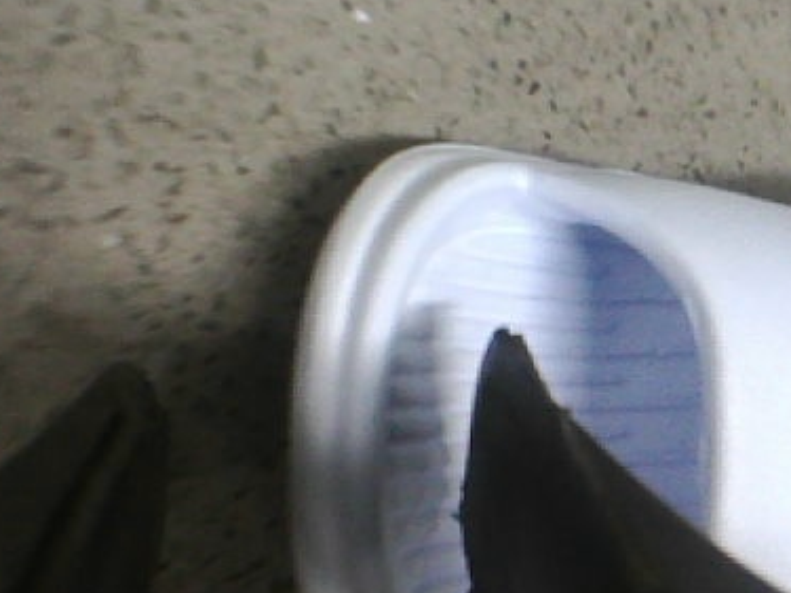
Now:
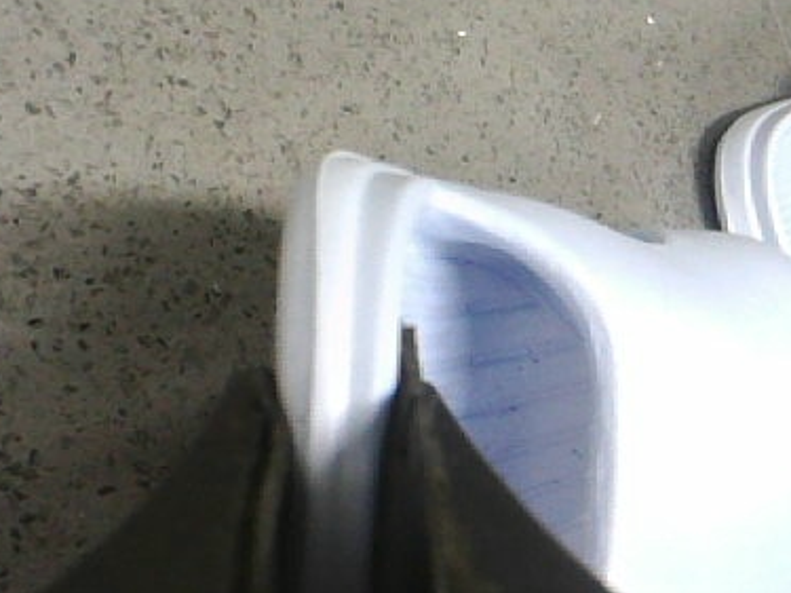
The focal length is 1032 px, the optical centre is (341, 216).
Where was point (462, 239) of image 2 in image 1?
moved
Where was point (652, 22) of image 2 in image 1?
out of view
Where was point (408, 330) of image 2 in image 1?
moved
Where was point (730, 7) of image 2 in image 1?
out of view
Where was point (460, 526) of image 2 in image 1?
on the gripper
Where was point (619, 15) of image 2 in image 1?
out of view
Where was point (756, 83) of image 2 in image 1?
out of view
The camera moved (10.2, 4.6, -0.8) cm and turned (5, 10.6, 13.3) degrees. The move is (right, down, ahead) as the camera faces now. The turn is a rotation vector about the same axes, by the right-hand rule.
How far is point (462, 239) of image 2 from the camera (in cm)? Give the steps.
In image 1: it moved, so can't triangulate
Estimated depth ≈ 16.4 cm
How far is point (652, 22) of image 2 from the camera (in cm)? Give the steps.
In image 1: out of view, so can't triangulate
Estimated depth ≈ 38.2 cm
